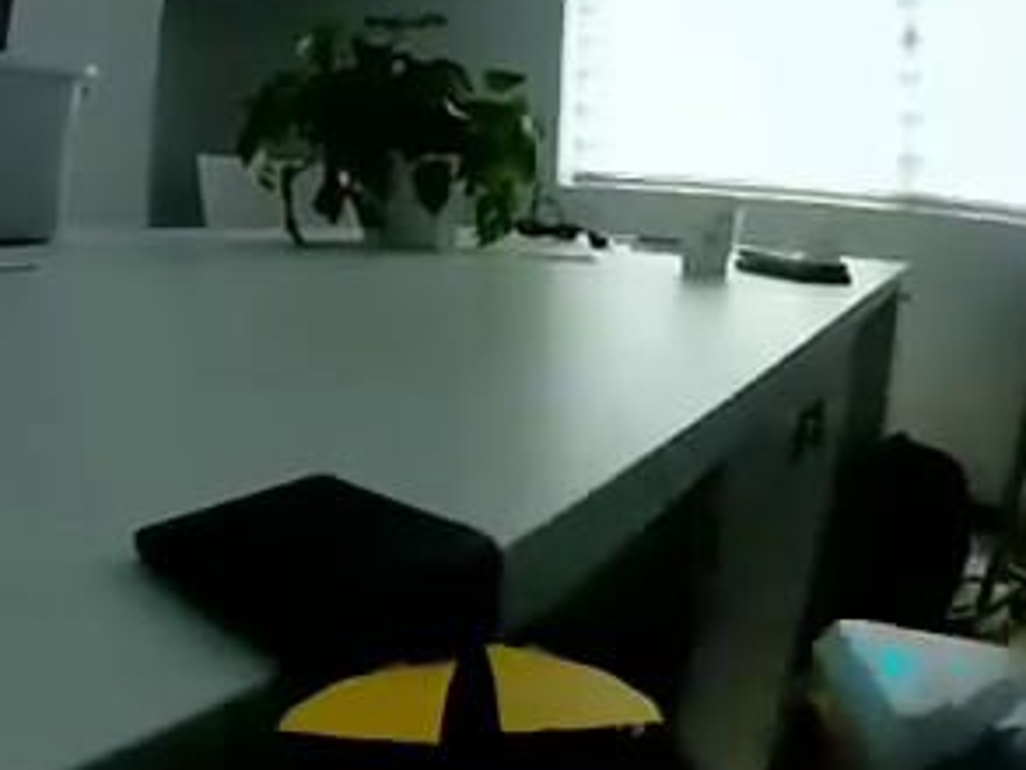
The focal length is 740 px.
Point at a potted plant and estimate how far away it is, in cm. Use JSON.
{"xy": [383, 124], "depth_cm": 94.6}
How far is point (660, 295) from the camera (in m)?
0.614
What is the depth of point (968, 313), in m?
1.825
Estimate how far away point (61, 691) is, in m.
0.084
